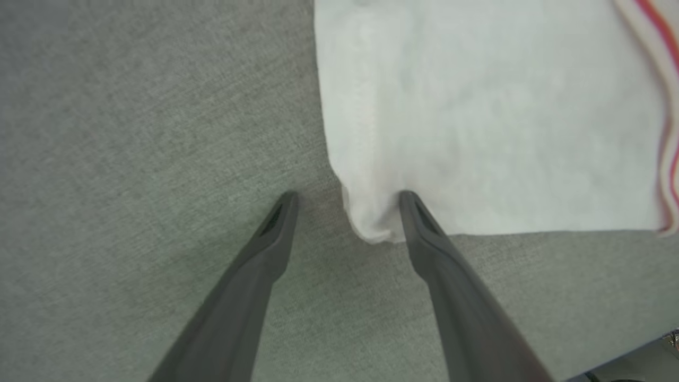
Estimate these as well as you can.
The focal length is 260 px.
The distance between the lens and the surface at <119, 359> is 4.6 inches.
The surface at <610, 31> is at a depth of 3.1 inches.
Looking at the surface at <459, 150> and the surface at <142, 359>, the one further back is the surface at <142, 359>.
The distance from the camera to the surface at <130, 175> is 3.6 inches.
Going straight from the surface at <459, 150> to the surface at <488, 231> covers 1.4 inches.
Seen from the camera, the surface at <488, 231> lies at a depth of 3.9 inches.
